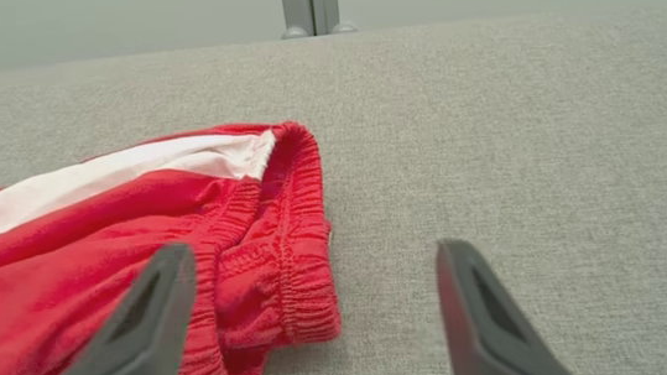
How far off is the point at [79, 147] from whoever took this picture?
354 millimeters
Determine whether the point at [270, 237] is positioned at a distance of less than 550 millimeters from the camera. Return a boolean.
true
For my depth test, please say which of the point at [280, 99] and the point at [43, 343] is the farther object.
the point at [280, 99]
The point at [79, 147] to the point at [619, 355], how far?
296 millimeters
